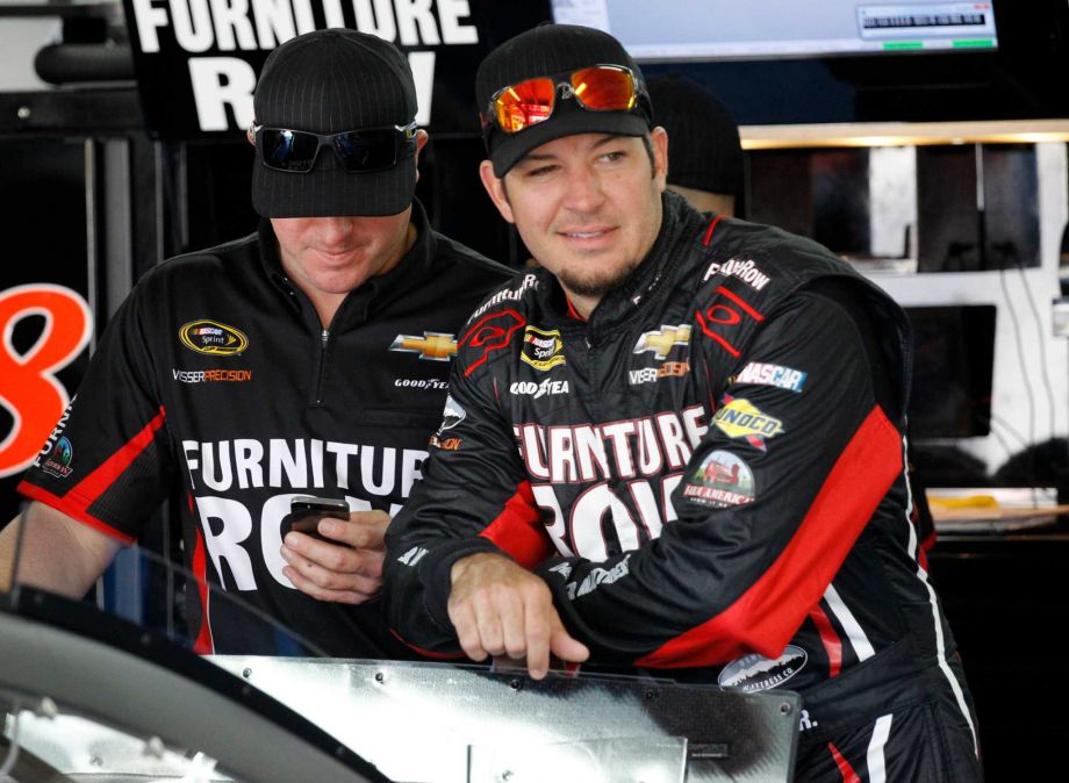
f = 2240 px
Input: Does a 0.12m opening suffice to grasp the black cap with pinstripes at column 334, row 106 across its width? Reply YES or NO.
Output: NO
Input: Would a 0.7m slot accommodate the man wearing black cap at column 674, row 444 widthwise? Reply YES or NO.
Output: YES
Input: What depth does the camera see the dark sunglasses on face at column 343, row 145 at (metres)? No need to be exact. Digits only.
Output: 2.1
